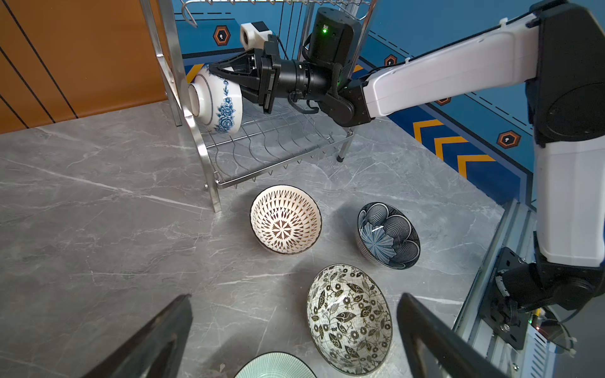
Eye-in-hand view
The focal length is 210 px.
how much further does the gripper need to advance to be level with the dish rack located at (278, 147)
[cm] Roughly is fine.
About 42 cm.
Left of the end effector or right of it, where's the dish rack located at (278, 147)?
Left, as far as I can tell.
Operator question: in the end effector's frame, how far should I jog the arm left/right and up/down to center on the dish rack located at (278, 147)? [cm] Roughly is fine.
It's 4 cm to the left and 6 cm down.
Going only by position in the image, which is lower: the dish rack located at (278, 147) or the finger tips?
In the image, the finger tips appear lower than the dish rack located at (278, 147).
